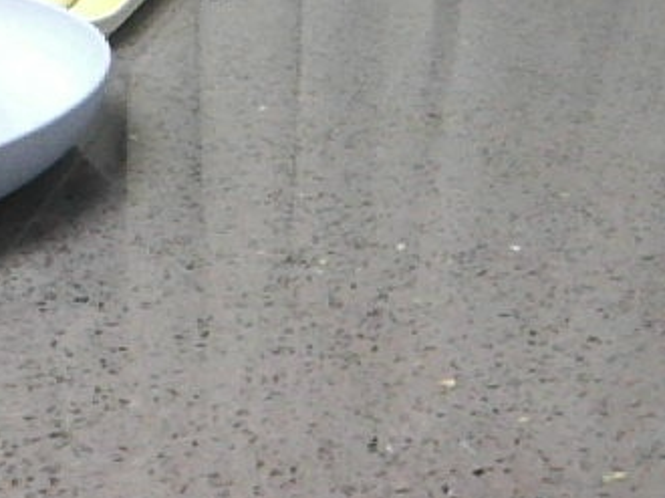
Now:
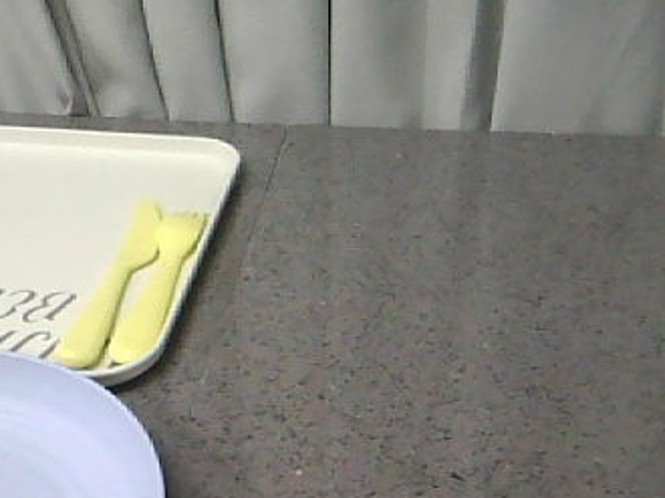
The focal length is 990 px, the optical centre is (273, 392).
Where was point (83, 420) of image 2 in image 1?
[26, 39]
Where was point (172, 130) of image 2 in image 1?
out of view
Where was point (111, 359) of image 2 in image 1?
hidden
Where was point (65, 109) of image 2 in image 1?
out of view
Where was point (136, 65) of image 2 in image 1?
out of view
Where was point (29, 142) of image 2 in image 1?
out of view
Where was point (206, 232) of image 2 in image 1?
out of view
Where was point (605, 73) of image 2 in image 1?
out of view
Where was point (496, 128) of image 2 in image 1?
out of view
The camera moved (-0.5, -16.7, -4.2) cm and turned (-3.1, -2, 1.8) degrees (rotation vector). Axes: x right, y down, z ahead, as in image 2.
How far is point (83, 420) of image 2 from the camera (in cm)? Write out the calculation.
Match in image 1: (26, 39)
Lens distortion: small
With the camera's turn undone = (26, 39) rotated by (3.1, 2, -1.8) degrees = (46, -12)
Disparity in y = -12 - 420 = -432 px
Pixels from centre = -12 - 392 = -404 px
Depth = (focal length · move down - pixels from centre · move ahead) / disparity = (990 · (-16.7) - (-404) · (-4.2)) / (-432) = (-16533 - 1696.8) / (-432) = -18229.8 / (-432) = 42.2 cm
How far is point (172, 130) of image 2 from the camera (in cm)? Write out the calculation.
Match in image 1: out of view, so can't triangulate
Estimated depth ≈ 70.8 cm
